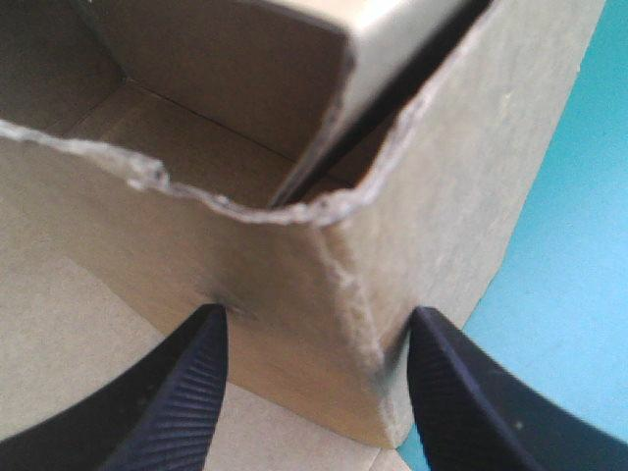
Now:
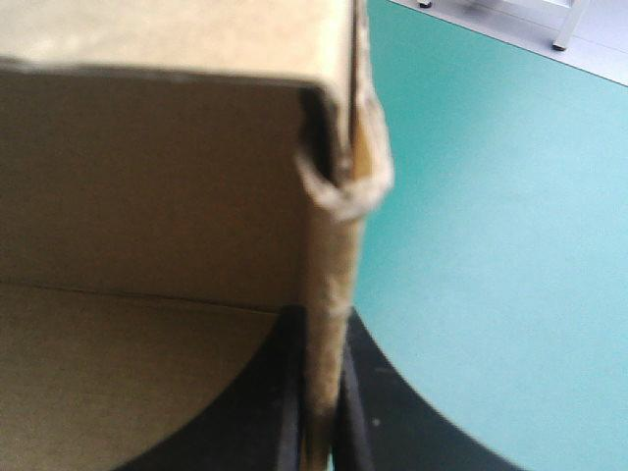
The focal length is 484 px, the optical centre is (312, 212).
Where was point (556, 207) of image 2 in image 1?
out of view
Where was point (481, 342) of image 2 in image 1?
out of view
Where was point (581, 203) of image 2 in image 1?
out of view
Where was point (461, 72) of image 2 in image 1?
out of view
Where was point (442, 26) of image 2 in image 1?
out of view
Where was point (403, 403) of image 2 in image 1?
on the gripper
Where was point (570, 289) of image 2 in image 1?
out of view
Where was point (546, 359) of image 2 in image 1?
out of view
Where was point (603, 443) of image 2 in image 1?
out of view
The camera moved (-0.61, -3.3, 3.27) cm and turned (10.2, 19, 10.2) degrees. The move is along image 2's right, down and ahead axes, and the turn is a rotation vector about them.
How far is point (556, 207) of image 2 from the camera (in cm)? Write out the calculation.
Match in image 1: out of view, so can't triangulate
Estimated depth ~ 29.7 cm
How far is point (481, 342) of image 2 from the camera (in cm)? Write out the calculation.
Match in image 1: out of view, so can't triangulate
Estimated depth ~ 24.3 cm
